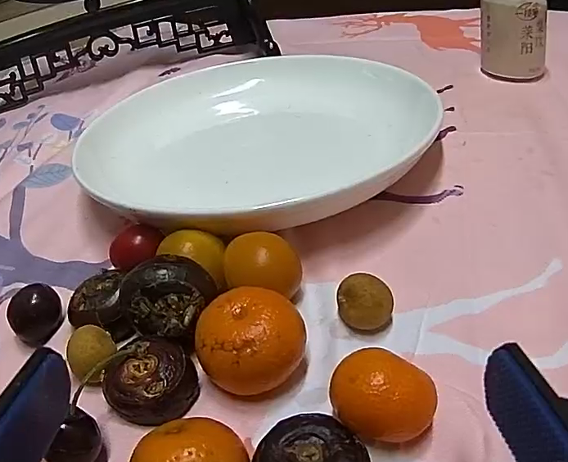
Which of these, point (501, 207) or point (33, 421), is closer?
point (33, 421)

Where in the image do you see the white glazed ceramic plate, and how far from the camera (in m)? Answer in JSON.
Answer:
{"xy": [259, 144], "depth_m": 0.362}

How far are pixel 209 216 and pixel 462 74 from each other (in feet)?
1.053

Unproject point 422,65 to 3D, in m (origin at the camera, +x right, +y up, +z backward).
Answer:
(0.139, 0.164, -0.469)

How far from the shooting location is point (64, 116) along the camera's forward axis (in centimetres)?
48.8

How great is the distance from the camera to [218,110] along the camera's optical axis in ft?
1.377

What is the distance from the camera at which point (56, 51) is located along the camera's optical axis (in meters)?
0.525

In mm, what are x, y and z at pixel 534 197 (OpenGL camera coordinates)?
(148, 19, -273)

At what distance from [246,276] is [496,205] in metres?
0.153

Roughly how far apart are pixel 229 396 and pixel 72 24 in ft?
1.599

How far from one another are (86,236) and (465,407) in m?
0.246

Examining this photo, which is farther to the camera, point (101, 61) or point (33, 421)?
point (101, 61)

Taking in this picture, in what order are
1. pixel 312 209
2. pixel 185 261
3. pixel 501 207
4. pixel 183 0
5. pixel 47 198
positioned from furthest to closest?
pixel 183 0
pixel 47 198
pixel 501 207
pixel 312 209
pixel 185 261

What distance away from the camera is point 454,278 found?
236 millimetres

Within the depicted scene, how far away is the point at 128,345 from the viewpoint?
0.682 ft

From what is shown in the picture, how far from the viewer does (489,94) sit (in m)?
0.394

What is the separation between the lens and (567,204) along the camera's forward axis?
260 mm

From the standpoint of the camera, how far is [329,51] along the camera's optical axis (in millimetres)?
538
